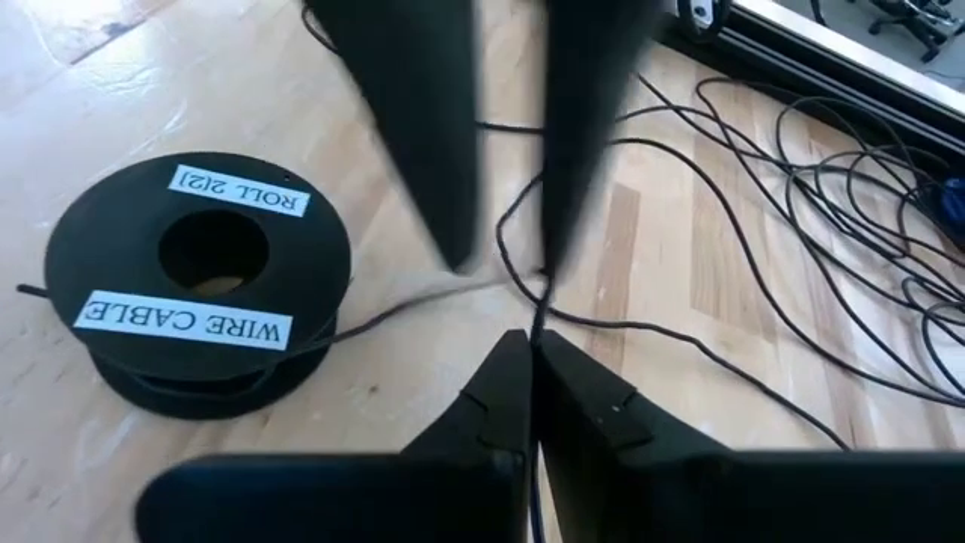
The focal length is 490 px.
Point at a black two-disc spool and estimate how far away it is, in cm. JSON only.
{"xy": [199, 261], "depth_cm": 13.9}
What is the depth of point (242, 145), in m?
0.19
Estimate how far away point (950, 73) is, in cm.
276.7
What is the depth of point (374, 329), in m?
0.16
